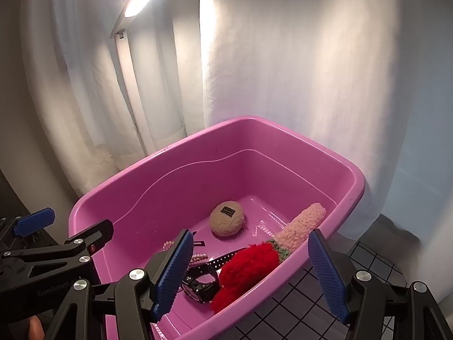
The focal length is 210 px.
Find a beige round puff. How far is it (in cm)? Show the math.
Pixel: (227, 218)
Edge pixels: (208, 223), (244, 215)
Size in the image = sqrt((244 - 208)^2 + (223 - 215)^2) = 37 px
Real size ≈ 7.1 cm
Distance from the camera = focal length * real size / size in the image = 210 * 7.1 / 37 = 40.3 cm
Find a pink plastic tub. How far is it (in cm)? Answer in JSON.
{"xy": [216, 184], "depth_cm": 39.4}
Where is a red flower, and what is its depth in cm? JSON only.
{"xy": [250, 271], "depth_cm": 15.7}
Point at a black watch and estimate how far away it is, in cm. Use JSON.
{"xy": [199, 284], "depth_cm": 27.5}
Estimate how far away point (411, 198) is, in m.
0.261
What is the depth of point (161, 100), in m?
0.480
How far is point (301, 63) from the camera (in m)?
0.281
